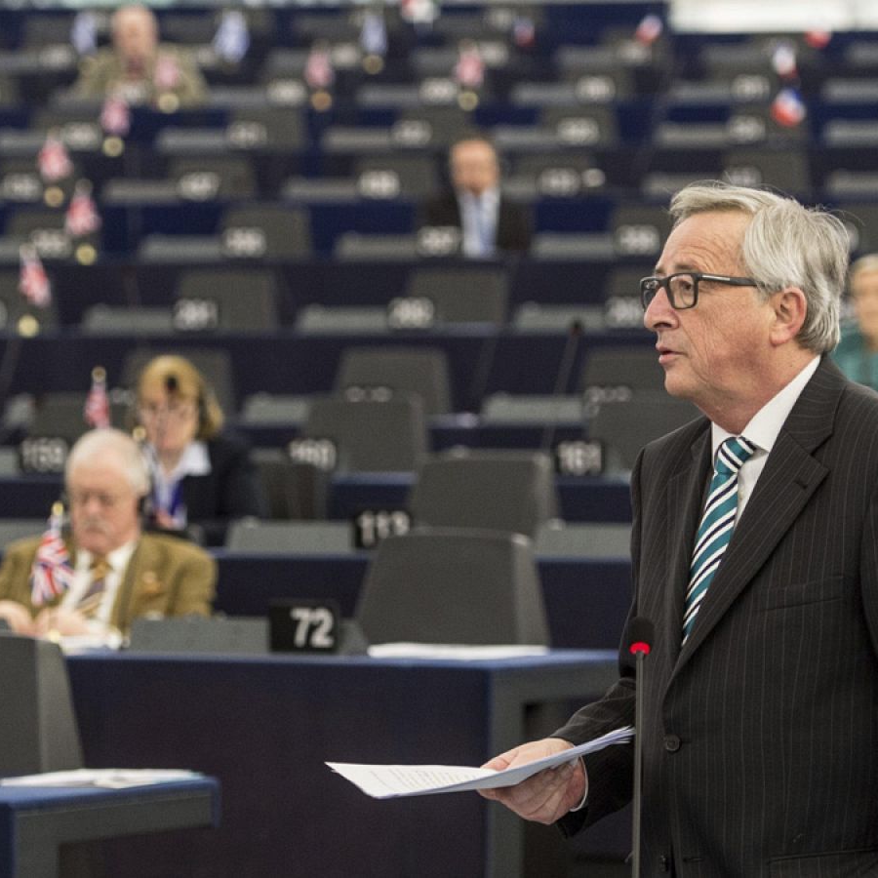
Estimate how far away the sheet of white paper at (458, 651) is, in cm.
829.9
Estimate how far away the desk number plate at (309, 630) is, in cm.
826.9
